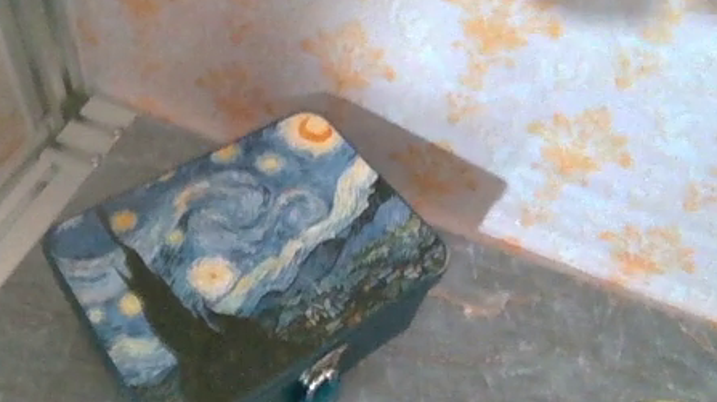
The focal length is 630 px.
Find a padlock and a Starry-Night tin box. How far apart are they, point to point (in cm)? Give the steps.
Padlock: at (318, 389), depth ≈ 32.5 cm
Starry-Night tin box: at (254, 273), depth ≈ 30.9 cm
Gap across the image ≈ 7.0 cm
Depth gap = 32.5 - 30.9 = 1.6 cm
Straight-line distance = √(gap across the image² + depth gap²) = √(7.0² + 1.6²) = 7.2 cm
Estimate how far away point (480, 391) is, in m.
0.365
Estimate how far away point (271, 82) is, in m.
0.413
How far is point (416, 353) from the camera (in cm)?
37.5
